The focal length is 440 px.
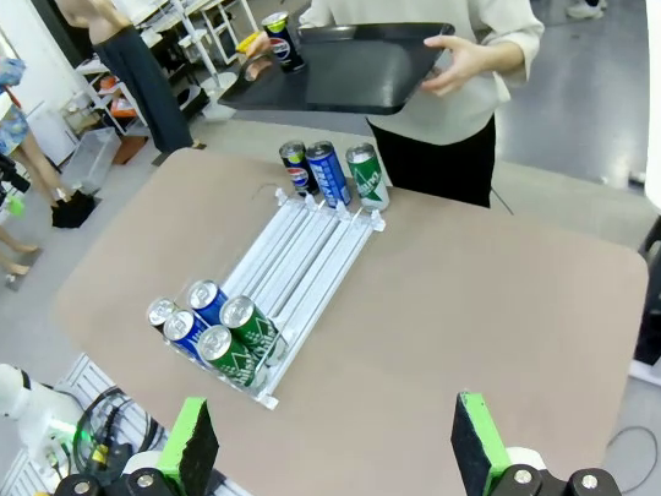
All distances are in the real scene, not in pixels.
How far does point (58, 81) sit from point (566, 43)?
4528 millimetres

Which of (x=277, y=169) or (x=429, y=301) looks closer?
(x=429, y=301)

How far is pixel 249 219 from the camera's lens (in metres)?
0.912

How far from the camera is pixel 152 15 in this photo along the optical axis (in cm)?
298.2

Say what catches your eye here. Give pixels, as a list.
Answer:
- Pepsi can [279,37]

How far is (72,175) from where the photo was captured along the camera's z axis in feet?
10.661

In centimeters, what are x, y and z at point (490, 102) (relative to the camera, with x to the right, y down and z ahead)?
(33.8, -31.3, 87.1)

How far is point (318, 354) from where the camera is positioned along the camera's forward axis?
0.674 meters

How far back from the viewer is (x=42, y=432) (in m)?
0.788

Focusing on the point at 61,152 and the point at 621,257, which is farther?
the point at 61,152

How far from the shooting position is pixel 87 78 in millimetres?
3449

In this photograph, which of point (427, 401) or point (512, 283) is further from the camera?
point (512, 283)

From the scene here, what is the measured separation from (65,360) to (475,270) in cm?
233.0

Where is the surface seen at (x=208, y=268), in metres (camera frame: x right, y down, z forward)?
(-0.243, 0.041, 0.865)

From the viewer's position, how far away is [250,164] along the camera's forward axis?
1030 mm

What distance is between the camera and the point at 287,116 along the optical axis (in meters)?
2.828

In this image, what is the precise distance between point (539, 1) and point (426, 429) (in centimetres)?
373.6

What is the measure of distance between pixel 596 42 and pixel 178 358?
322.5 centimetres
